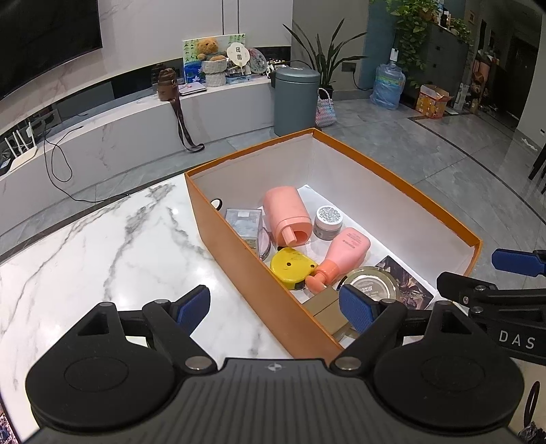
Query: Which object lies further away from the lens, the point near x=328, y=222 or the spot at pixel x=200, y=24?
Result: The spot at pixel x=200, y=24 is more distant.
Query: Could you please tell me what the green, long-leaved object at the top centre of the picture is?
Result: A potted plant.
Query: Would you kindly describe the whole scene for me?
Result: A black two-fingered gripper is positioned over a white tabletop with an open container of assorted items on it. Behind the table there is a light counter against the wall, along with a potted plant and a grey floor.
Query: Need the closer of the point near x=291, y=265 and the spot at pixel x=141, y=144 to the camera.
Result: The point near x=291, y=265 is nearer.
Query: From this vantage point, how far off is the point near x=341, y=254? I need it in millimeters.
Result: I'd estimate 295 mm.
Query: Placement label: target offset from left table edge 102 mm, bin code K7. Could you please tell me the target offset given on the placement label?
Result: 102 mm
Query: Compare the depth of the spot at pixel x=134, y=141 and the point near x=288, y=220; which is closer to the camera?
Result: The point near x=288, y=220 is in front.
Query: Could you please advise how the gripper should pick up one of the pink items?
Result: Grip it gently around its sides.
